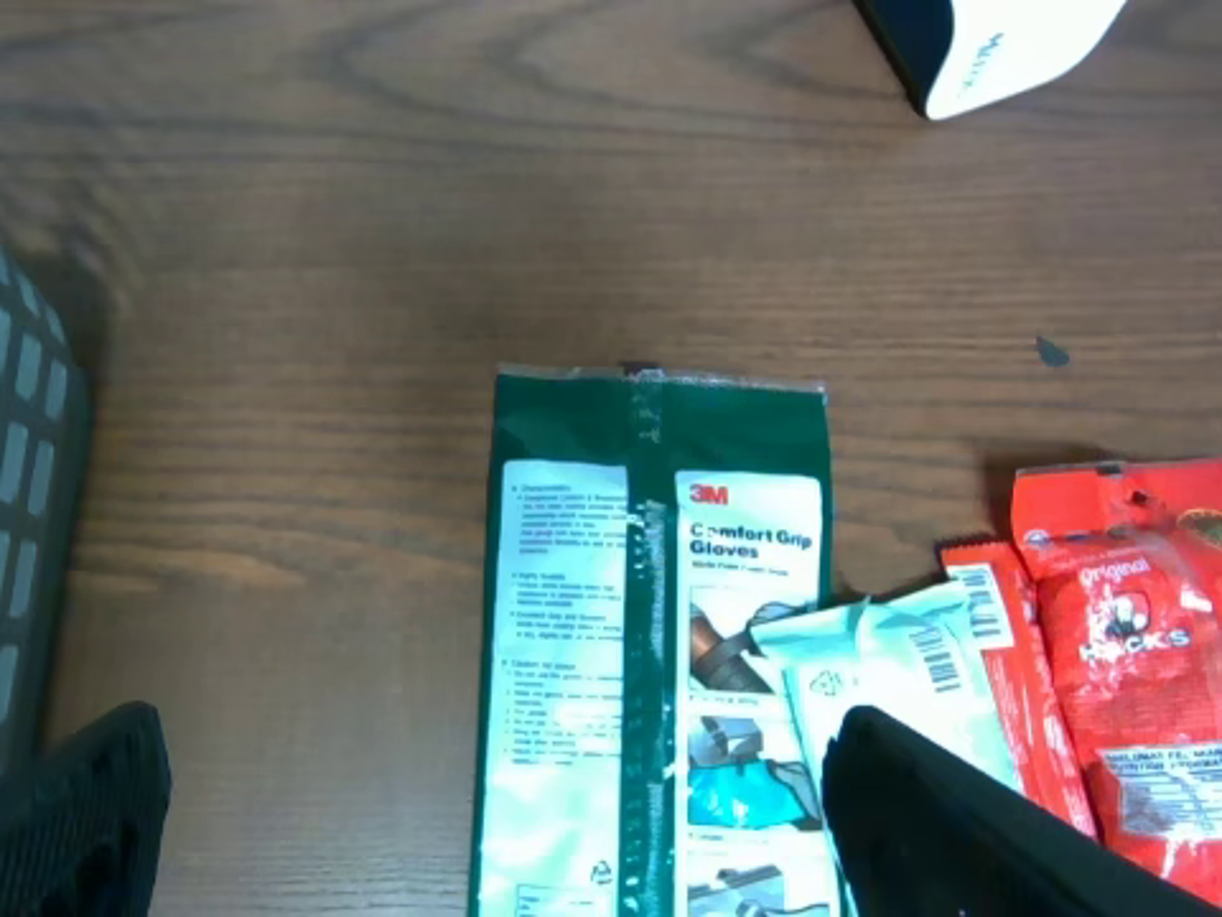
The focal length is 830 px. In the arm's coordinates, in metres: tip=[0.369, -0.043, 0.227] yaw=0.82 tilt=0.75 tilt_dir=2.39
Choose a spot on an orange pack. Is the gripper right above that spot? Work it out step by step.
Orange pack: at (1159, 543)
Where the gripper would land: (486, 719)
Offset right in the picture ≈ 0.251 m
Offset up in the picture ≈ 0.063 m
Picture right, in the arm's axes = (cos(yaw), sin(yaw)) = (cos(0.82), sin(0.82)) = (0.682, 0.731)
Picture up, in the arm's axes = (-sin(yaw), cos(yaw)) = (-0.731, 0.682)
Move = offset right × picture right + offset up × picture up = 0.251 × (0.682, 0.731) + 0.063 × (-0.731, 0.682) = (0.125, 0.226) m
New position = tip + move = (0.369, -0.043) + (0.125, 0.226) = (0.494, 0.183) m
Length of the move = √(0.125² + 0.226²) = 0.258 m
Lined up (within 0.02 m)? 0.258 ≥ 0.02, so no
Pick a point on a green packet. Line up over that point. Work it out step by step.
Green packet: at (663, 495)
Where the gripper would land: (486, 719)
Offset right in the picture ≈ 0.070 m
Offset up in the picture ≈ 0.087 m
Picture right, in the arm's axes = (cos(yaw), sin(yaw)) = (cos(0.82), sin(0.82)) = (0.682, 0.731)
Picture up, in the arm's axes = (-sin(yaw), cos(yaw)) = (-0.731, 0.682)
Move = offset right × picture right + offset up × picture up = 0.070 × (0.682, 0.731) + 0.087 × (-0.731, 0.682) = (-0.016, 0.111) m
New position = tip + move = (0.369, -0.043) + (-0.016, 0.111) = (0.353, 0.068) m
Length of the move = √((-0.016)² + 0.111²) = 0.112 m
Lined up already (within 0.02 m)? 0.112 ≥ 0.02, so no
